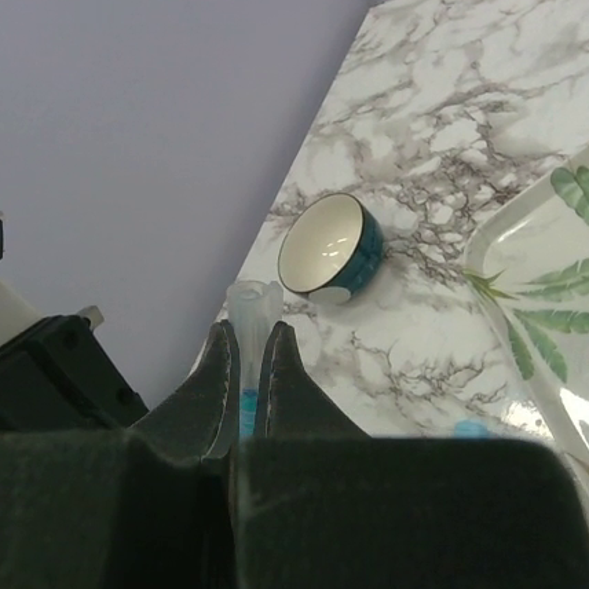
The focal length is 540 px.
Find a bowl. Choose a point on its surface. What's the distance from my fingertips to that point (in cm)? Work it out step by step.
Where the fingertips would meet: at (259, 340), depth ≈ 14.9 cm
Bowl: at (330, 248), depth ≈ 57.1 cm
Ahead = object depth − fingertip depth = 57.1 − 14.9 = 42.2 cm
Right of the fingertips ≈ 5.8 cm
Down from the fingertips ≈ -4.1 cm
Straight-line distance = √(ahead² + right² + down²) = √(42.2² + 5.8² + (-4.1)²) = 42.8 cm
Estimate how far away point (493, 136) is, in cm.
53.0
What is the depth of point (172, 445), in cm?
7.1
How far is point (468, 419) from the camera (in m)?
0.414
